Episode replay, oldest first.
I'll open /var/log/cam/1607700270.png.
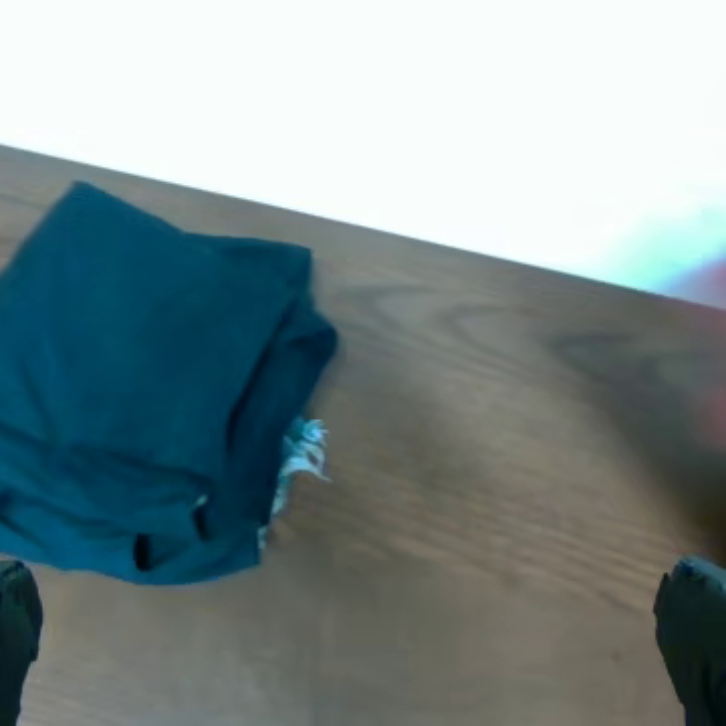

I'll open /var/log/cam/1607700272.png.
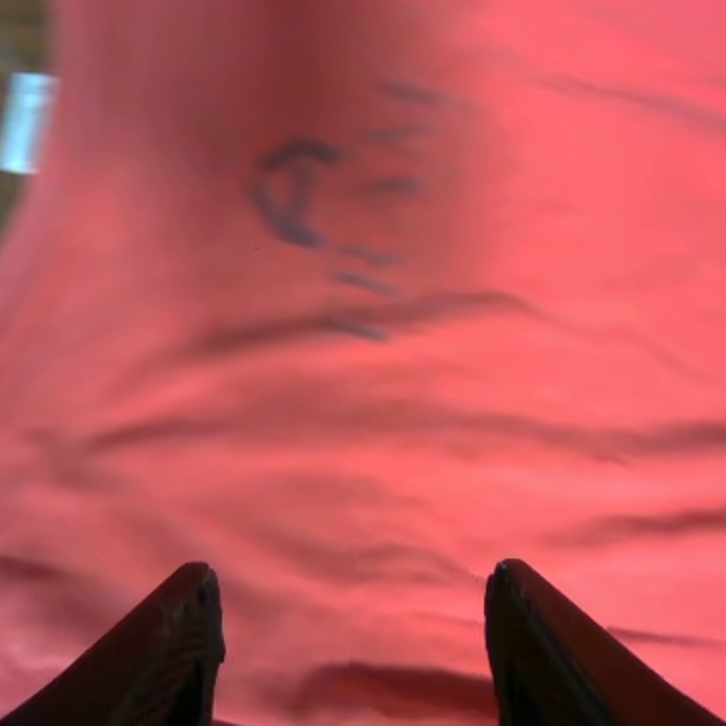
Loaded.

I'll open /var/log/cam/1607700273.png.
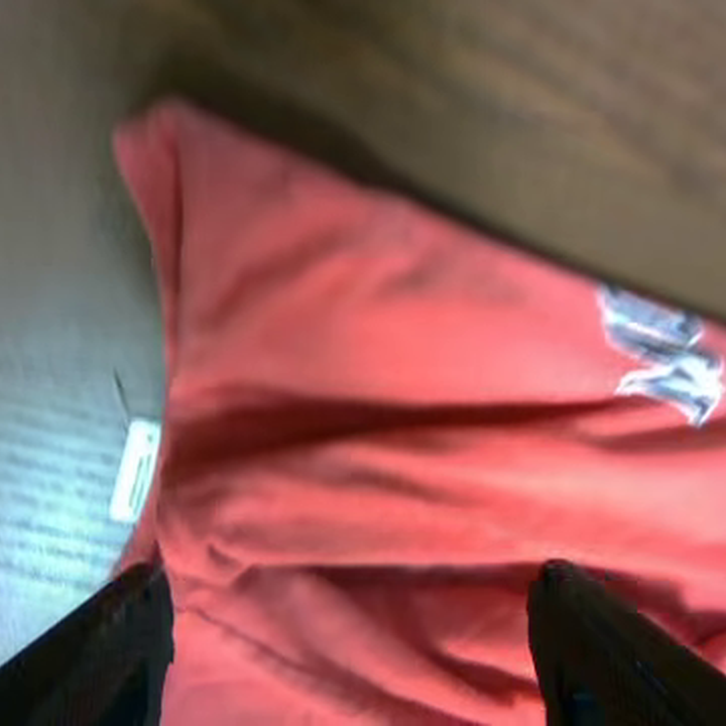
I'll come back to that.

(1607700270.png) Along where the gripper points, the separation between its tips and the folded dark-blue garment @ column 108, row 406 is 30 centimeters.
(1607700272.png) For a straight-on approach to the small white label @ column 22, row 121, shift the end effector 11 centimeters left and 5 centimeters up.
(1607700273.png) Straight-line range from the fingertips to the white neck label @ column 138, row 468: 13 centimeters.
